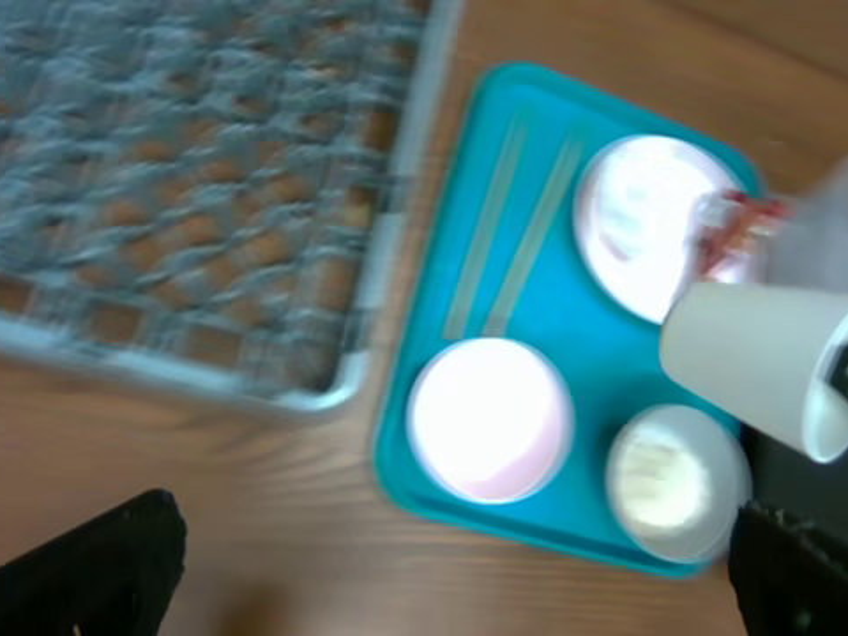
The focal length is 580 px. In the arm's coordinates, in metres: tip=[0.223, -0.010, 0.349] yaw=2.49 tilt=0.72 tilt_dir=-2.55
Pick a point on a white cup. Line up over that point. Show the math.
White cup: at (753, 336)
Spot straight below the gripper: (329, 462)
Error right in the image ≈ 0.209 m
Error up in the image ≈ 0.072 m
Image right, in the arm's axes = (cos(yaw), sin(yaw)) = (cos(2.49), sin(2.49)) = (-0.795, 0.606)
Image up, in the arm's axes = (-sin(yaw), cos(yaw)) = (-0.606, -0.795)
Move = error right · image right + error up · image up = 0.209 · (-0.795, 0.606) + 0.072 · (-0.606, -0.795) = (-0.210, 0.069) m
Target = tip + move = (0.223, -0.010) + (-0.210, 0.069) = (0.013, 0.059) m
Length of the move = √((-0.210)² + 0.069²) = 0.221 m
Lined up before moving (within 0.02 m)? 0.221 ≥ 0.02, so no
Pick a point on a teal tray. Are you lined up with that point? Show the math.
Teal tray: at (582, 329)
Spot straight below the gripper: (329, 462)
Error right in the image ≈ 0.210 m
Error up in the image ≈ 0.114 m
Image right, in the arm's axes = (cos(yaw), sin(yaw)) = (cos(2.49), sin(2.49)) = (-0.795, 0.606)
Image up, in the arm's axes = (-sin(yaw), cos(yaw)) = (-0.606, -0.795)
Move = error right · image right + error up · image up = 0.210 · (-0.795, 0.606) + 0.114 · (-0.606, -0.795) = (-0.236, 0.037) m
Target = tip + move = (0.223, -0.010) + (-0.236, 0.037) = (-0.013, 0.027) m
Length of the move = √((-0.236)² + 0.037²) = 0.239 m
Lined up (within 0.02 m)? 0.239 ≥ 0.02, so no
